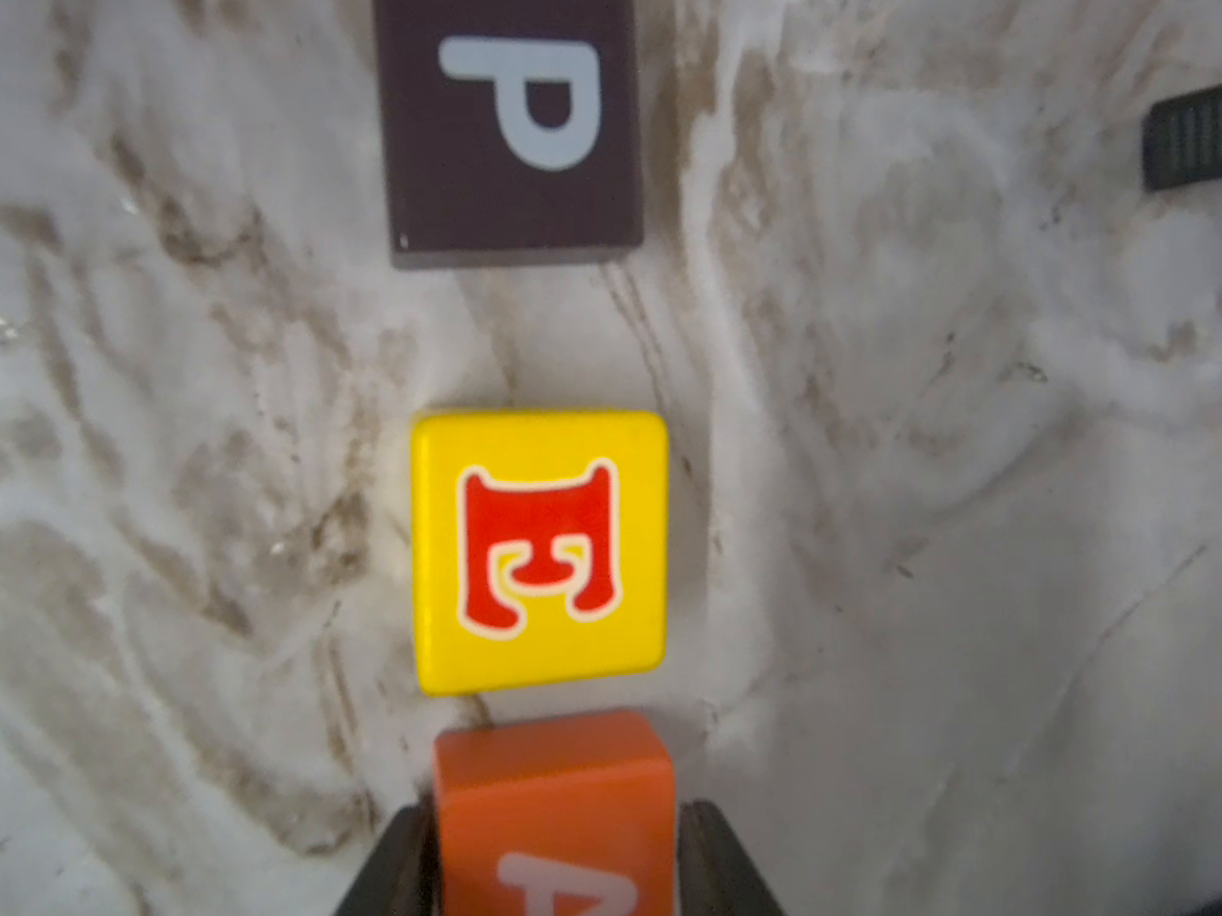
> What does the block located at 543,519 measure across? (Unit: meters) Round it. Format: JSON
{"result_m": 0.03}
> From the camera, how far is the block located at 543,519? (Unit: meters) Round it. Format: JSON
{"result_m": 0.08}
